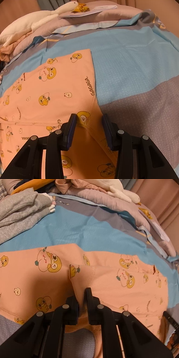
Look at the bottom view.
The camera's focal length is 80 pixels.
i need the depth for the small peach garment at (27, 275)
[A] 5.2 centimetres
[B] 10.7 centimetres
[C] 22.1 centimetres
[B] 10.7 centimetres
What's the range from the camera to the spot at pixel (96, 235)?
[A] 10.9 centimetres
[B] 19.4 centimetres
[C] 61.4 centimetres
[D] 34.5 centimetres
[B] 19.4 centimetres
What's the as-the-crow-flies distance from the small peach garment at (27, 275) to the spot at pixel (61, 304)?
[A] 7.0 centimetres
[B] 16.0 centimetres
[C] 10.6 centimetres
[A] 7.0 centimetres
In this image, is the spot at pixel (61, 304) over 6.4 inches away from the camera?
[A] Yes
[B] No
[B] No
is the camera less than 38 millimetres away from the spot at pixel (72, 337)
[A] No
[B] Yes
[A] No
